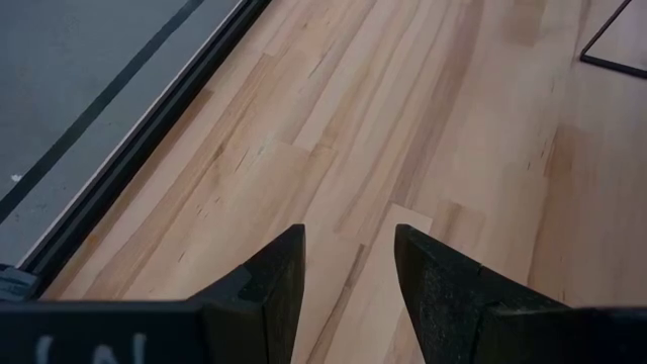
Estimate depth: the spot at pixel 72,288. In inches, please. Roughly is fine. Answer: 12 in
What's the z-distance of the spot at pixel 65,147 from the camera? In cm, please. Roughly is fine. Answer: 134 cm
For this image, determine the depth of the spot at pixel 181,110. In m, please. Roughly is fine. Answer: 0.37 m
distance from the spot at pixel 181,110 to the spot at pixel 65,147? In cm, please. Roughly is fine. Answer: 134 cm
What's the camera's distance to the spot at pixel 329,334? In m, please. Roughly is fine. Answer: 0.27 m
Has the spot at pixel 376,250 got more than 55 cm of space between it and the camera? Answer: no
